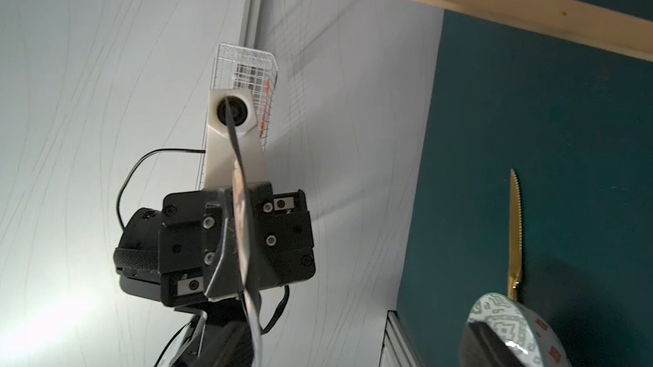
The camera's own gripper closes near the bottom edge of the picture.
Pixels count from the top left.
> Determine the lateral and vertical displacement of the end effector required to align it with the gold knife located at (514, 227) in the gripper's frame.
right by 180 mm, down by 138 mm
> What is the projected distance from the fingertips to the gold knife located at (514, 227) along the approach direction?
230 mm
